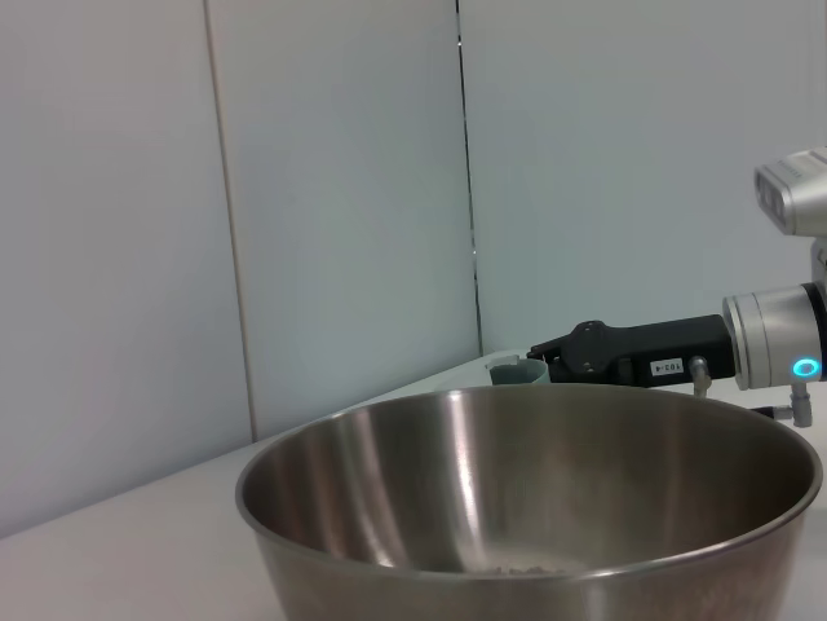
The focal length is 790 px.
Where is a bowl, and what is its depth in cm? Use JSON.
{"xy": [517, 506], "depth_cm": 38.5}
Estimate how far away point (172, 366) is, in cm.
61.4
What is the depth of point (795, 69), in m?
0.755
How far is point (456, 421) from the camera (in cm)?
39.5
